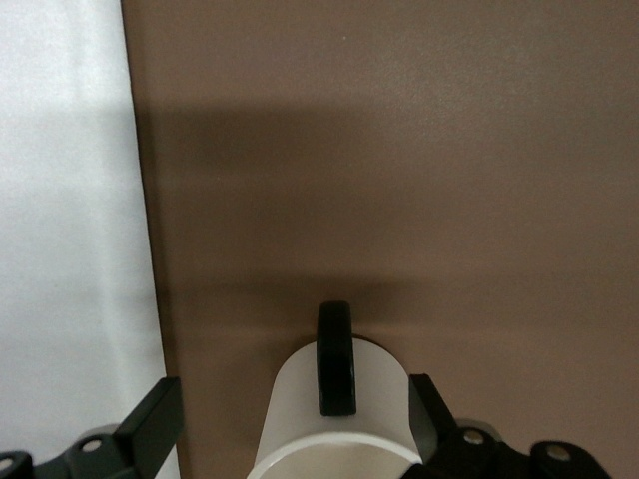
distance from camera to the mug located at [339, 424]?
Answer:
16.5 centimeters.
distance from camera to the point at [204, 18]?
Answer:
18.9 centimeters.
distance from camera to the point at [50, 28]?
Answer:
19.3 centimeters.
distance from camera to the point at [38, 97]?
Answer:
20.4 centimeters.
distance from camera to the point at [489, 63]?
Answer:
18.8 centimeters.
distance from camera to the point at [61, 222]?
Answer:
22.5 centimeters.
